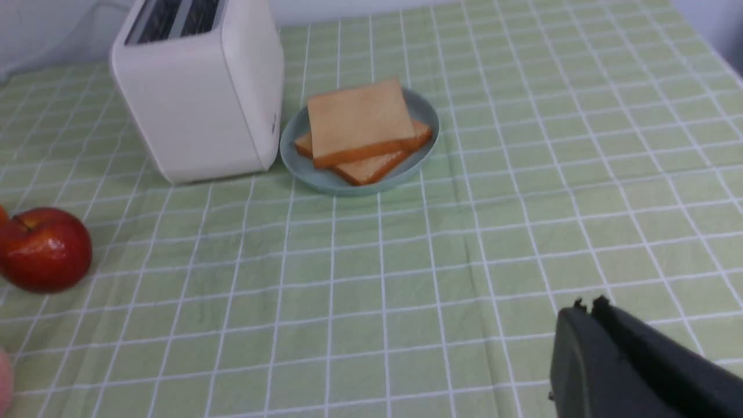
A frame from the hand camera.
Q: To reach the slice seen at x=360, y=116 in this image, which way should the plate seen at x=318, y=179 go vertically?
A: Up.
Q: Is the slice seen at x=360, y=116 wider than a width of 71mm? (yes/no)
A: Yes.
